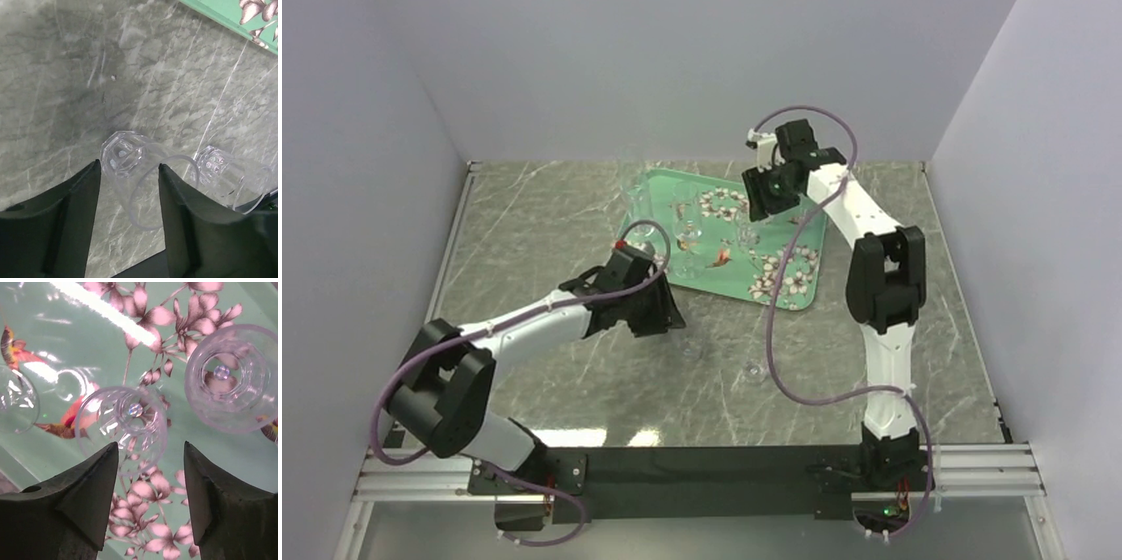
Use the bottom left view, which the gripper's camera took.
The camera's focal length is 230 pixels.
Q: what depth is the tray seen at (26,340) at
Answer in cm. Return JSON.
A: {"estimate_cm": 22.8}
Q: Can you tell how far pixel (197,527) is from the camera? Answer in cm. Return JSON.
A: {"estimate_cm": 9.1}
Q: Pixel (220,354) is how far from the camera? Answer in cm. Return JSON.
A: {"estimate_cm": 19.2}
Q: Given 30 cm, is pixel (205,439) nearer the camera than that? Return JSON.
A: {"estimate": true}
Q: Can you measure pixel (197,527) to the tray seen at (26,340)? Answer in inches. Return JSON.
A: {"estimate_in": 8.9}
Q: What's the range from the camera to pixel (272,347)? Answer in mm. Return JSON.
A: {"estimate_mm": 182}
